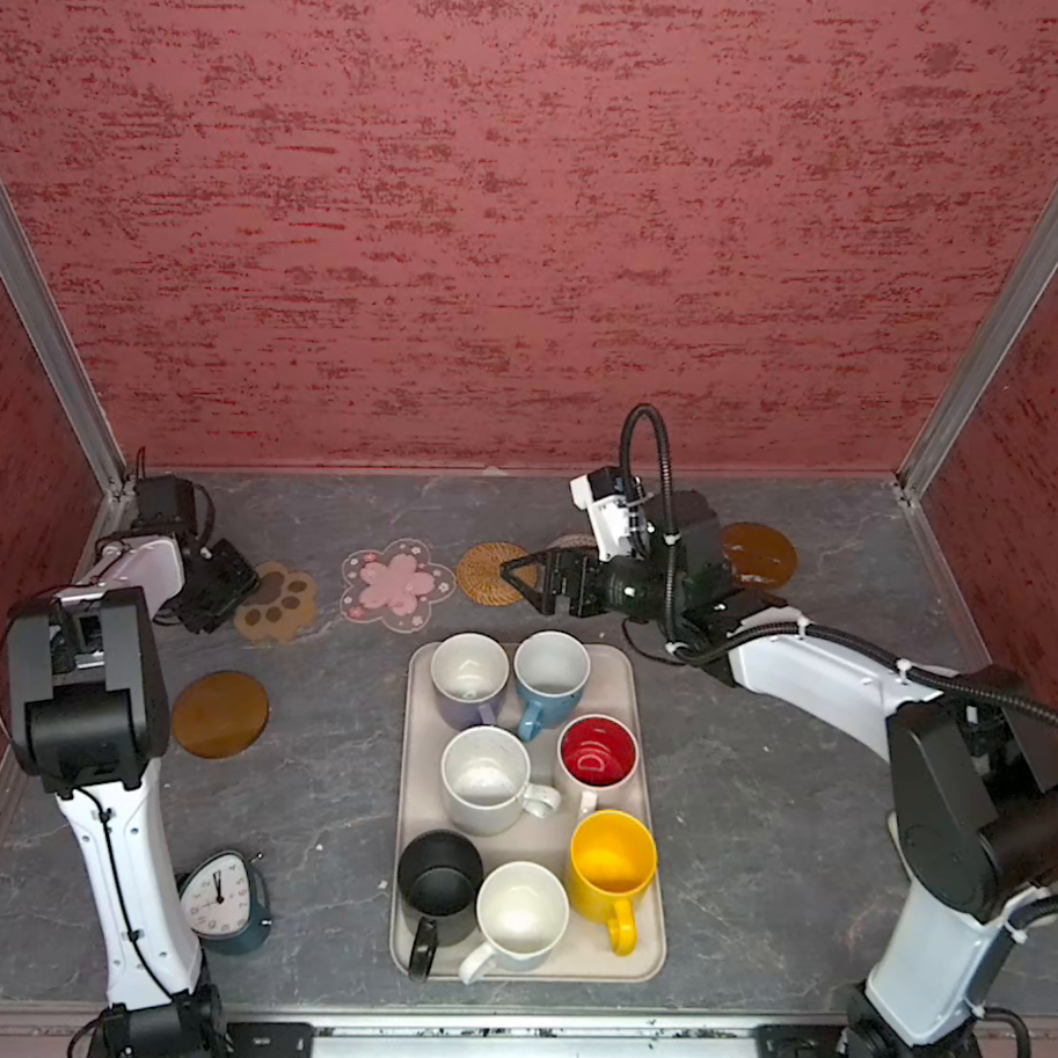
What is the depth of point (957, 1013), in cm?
63.3
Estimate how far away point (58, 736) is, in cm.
58.5
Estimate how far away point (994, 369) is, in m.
1.088
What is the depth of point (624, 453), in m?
0.795
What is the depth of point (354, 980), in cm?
81.0
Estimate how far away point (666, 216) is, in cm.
95.0
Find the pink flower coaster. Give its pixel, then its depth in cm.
(396, 585), 111.3 cm
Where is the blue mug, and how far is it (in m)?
(553, 669), 0.957 m
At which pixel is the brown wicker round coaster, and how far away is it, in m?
(480, 576), 1.114 m
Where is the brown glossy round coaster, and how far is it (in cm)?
(757, 553), 113.6 cm
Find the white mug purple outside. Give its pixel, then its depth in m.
(469, 671), 0.989 m
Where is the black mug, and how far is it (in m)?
(442, 869), 0.863 m
